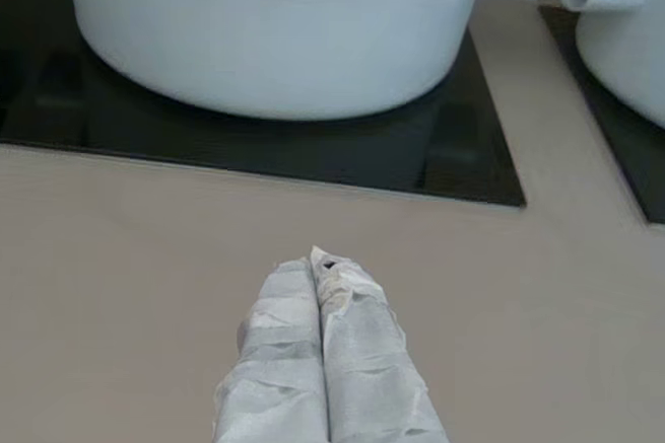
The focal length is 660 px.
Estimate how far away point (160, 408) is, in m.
0.300
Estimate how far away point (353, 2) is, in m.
0.386
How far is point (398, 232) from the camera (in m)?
0.394
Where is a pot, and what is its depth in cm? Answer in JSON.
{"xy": [266, 29], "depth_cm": 39.7}
